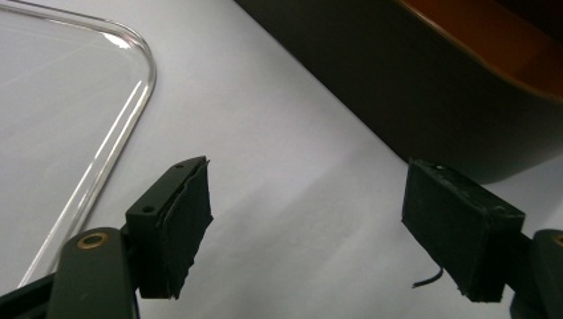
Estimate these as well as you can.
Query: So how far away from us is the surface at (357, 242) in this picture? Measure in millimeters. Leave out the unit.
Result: 124
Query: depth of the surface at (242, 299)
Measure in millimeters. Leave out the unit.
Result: 113
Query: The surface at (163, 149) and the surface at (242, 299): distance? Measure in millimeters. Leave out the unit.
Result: 78
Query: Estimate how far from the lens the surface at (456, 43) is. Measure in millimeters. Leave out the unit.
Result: 86
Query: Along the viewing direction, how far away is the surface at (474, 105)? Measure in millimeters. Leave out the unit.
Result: 93
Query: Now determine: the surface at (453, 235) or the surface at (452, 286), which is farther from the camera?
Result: surface at (452, 286)
